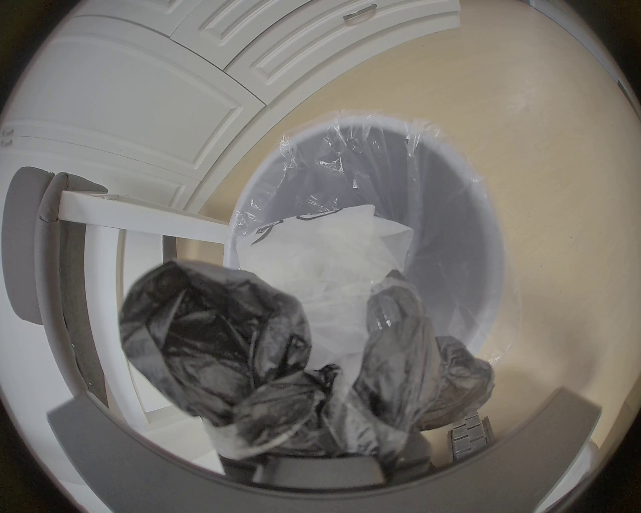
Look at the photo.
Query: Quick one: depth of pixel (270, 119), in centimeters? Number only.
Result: 49.4
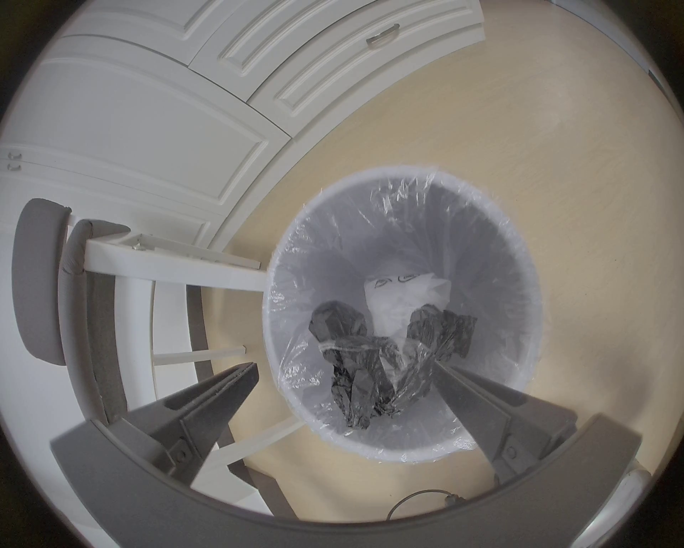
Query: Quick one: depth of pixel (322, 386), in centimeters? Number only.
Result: 16.3
